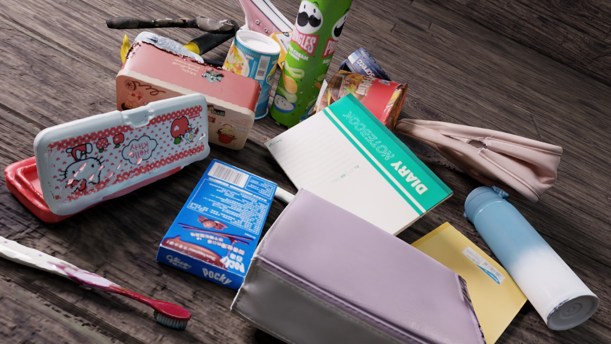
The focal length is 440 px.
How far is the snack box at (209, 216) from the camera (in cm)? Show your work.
Edges: (237, 168), (196, 275)
Real span across the line of sight ~ 12.3 cm
Apparent span = sqrt((237 - 196)**2 + (275 - 168)**2) = 115 px
Distance = focal length * real span / apparent span = 440 * 12.3 / 115 = 47.1 cm
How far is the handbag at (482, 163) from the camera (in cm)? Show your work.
Edges: (395, 129), (556, 170)
Real span across the line of sight ~ 26.6 cm
Apparent span = sqrt((556 - 395)**2 + (170 - 129)**2) = 166 px
Distance = focal length * real span / apparent span = 440 * 26.6 / 166 = 70.5 cm
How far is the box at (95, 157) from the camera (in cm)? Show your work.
Edges: (10, 190), (206, 111)
Real span across the line of sight ~ 21.8 cm
Apparent span = sqrt((206 - 10)**2 + (190 - 111)**2) = 211 px
Distance = focal length * real span / apparent span = 440 * 21.8 / 211 = 45.5 cm
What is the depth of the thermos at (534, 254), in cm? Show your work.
Edges: (468, 194), (582, 322)
Real span across the line of sight ~ 23.0 cm
Apparent span = sqrt((582 - 468)**2 + (322 - 194)**2) = 171 px
Distance = focal length * real span / apparent span = 440 * 23.0 / 171 = 59.2 cm
